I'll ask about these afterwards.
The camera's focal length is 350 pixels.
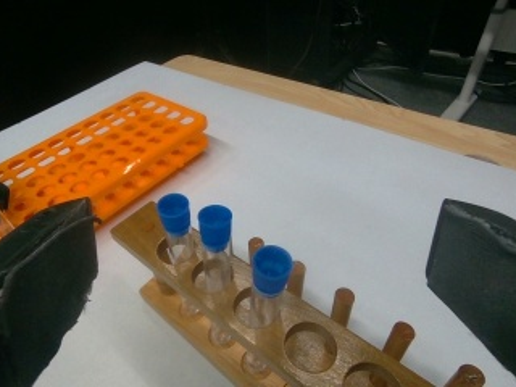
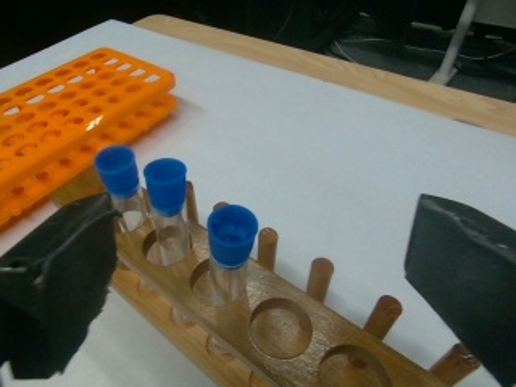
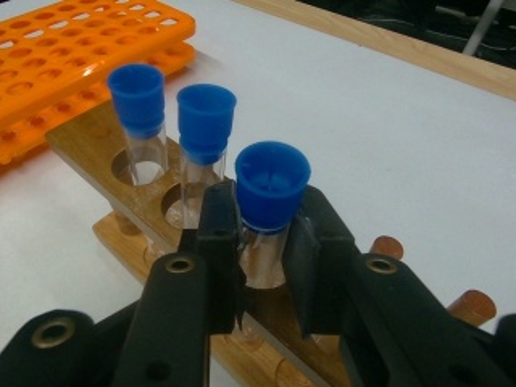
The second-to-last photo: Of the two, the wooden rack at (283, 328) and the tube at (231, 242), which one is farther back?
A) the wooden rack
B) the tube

A)

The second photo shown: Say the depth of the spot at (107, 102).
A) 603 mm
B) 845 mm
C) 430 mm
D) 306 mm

D)

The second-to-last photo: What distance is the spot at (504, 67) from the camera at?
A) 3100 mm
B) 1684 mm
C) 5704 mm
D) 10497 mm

B)

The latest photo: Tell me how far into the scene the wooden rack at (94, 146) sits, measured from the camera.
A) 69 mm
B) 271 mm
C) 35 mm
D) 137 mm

D)

